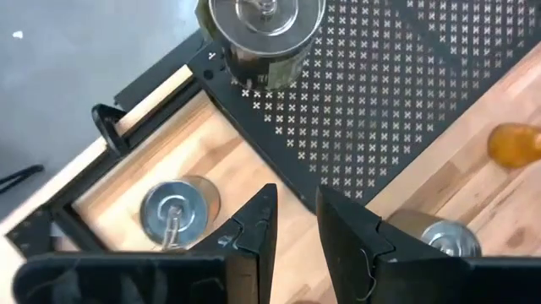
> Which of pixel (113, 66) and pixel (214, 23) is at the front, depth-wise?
pixel (214, 23)
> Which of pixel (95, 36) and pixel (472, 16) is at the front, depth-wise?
pixel (472, 16)
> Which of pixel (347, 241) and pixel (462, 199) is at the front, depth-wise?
pixel (347, 241)
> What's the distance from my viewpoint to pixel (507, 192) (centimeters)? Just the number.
41.3
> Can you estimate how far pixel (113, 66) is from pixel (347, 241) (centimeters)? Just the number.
149.3
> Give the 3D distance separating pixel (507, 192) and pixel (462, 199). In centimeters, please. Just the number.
7.1
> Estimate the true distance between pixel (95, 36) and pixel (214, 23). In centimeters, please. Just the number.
144.8
